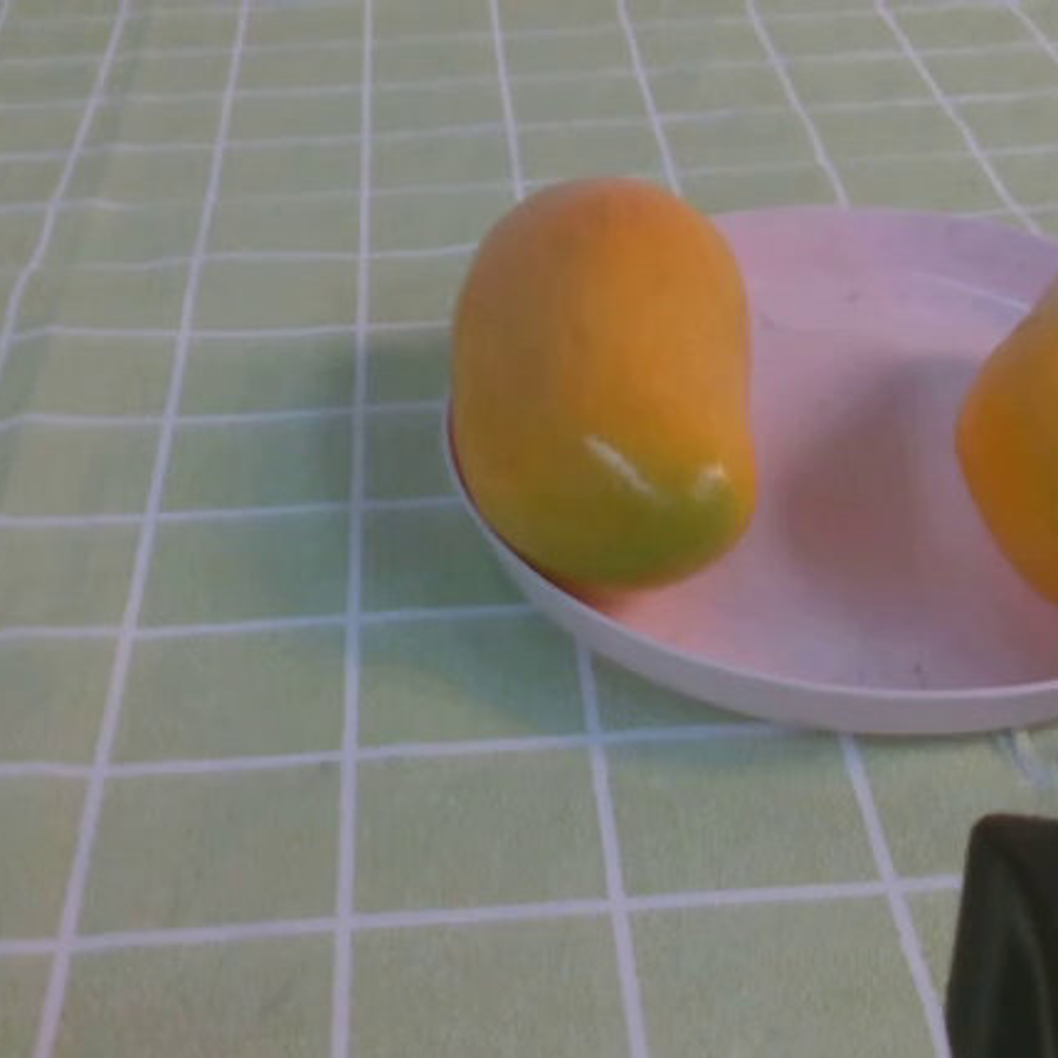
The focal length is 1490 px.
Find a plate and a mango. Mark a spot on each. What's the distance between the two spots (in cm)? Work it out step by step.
Plate: at (866, 610), depth ≈ 31.5 cm
Mango: at (602, 442), depth ≈ 27.7 cm
Difference across the image ≈ 6.5 cm
Depth difference = 31.5 − 27.7 = 3.8 cm
Straight-line distance = √(difference across the image² + depth difference²) = √(6.5² + 3.8²) = 7.5 cm
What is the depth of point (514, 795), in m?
0.283
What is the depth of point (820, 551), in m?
0.329
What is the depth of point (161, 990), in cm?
25.4
